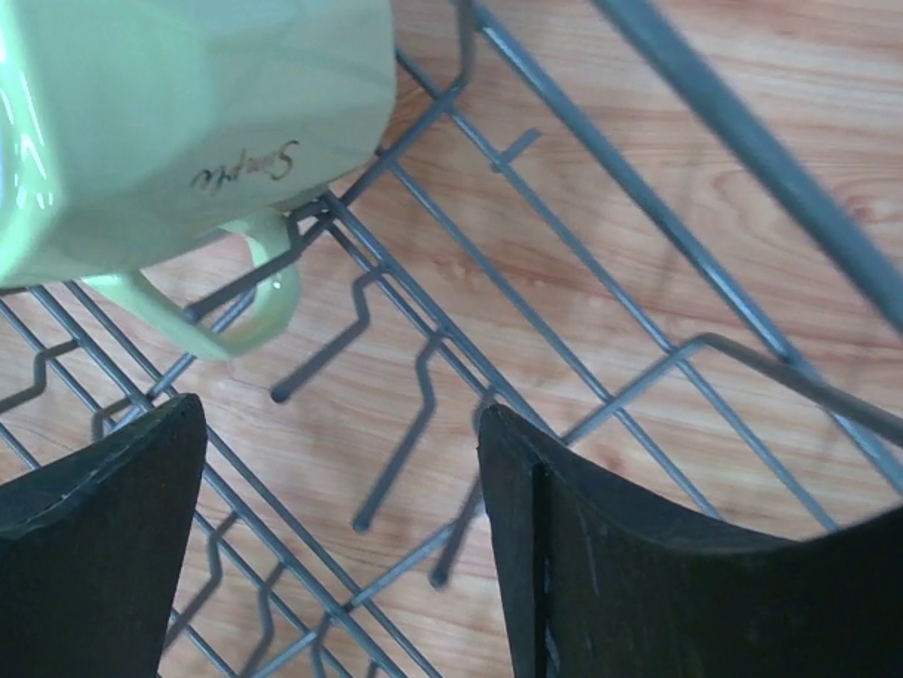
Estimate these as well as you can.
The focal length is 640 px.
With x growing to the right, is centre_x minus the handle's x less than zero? no
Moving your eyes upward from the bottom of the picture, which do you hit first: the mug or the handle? the handle
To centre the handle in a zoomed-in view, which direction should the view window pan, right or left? left
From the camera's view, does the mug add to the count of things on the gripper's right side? no
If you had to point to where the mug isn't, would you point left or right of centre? right
